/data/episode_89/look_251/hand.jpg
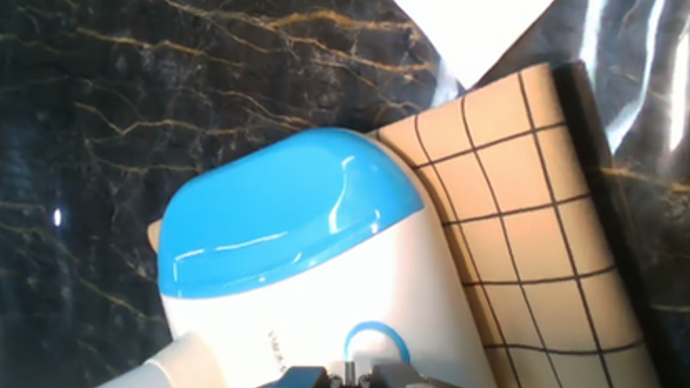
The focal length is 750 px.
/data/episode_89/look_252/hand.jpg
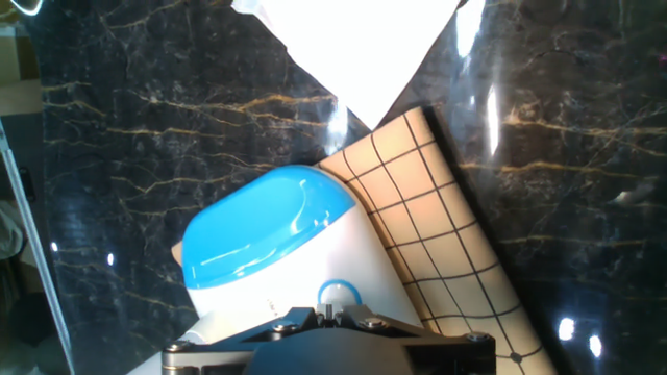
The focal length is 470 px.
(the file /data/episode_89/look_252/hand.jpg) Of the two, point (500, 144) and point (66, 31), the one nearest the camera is point (500, 144).
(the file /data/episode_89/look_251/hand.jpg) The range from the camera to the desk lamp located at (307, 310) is 28.3 cm.
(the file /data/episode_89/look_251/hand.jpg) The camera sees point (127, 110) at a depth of 38.9 cm.
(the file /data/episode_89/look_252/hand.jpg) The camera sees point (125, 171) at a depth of 38.6 cm.
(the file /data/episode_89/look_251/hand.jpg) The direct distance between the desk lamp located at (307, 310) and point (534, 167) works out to 10.2 cm.
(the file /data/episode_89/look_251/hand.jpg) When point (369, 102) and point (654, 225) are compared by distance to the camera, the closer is point (654, 225).
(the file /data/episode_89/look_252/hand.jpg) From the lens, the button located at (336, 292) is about 26.7 cm away.
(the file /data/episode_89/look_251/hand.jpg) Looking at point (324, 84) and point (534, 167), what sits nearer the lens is point (534, 167).
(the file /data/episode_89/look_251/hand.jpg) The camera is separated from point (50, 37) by 41.7 cm.
